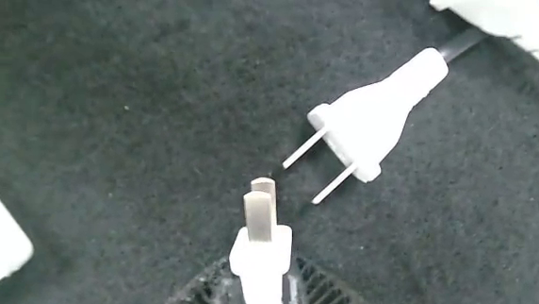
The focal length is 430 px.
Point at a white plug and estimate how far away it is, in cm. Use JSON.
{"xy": [360, 126], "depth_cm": 11.2}
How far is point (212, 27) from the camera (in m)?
0.110
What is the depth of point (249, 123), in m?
0.116
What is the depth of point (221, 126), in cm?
11.5
